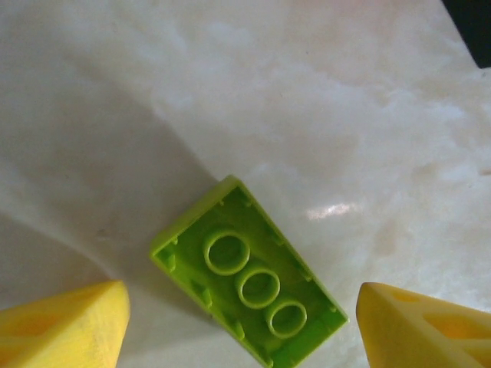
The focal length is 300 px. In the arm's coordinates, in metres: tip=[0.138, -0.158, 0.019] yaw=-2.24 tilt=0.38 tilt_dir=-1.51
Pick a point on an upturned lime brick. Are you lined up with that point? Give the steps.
Upturned lime brick: at (250, 287)
Spot straight below the gripper: (243, 296)
Gap right in the image ≈ 0.002 m
Gap up in the image ≈ 0.003 m
Image right, in the arm's axes = (cos(yaw), sin(yaw)) = (cos(-2.24), sin(-2.24)) = (-0.620, -0.784)
Image up, in the arm's axes = (-sin(yaw), cos(yaw)) = (0.784, -0.620)
Move = gap right × image right + gap up × image up = 0.002 × (-0.620, -0.784) + 0.003 × (0.784, -0.620) = (0.001, -0.003) m
Goal = tip + move = (0.138, -0.158) + (0.001, -0.003) = (0.139, -0.161) m
Distance to move = √(0.001² + (-0.003)²) = 0.003 m
Lined up (within 0.02 m)? 0.003 < 0.02, so yes
